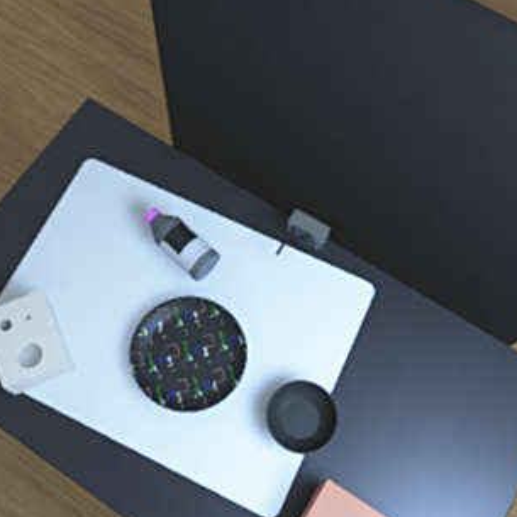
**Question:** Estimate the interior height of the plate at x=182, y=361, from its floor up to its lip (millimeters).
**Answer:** 15 millimetres.

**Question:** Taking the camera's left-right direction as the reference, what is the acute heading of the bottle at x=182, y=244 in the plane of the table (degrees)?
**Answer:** 43 deg.

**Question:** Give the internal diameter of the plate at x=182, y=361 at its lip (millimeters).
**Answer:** 178 millimetres.

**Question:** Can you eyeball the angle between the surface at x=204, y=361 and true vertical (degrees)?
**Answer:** 90 deg.

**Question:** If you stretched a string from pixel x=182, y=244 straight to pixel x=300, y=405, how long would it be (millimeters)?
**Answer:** 314 millimetres.

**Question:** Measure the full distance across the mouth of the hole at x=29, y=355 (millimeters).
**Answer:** 39 millimetres.

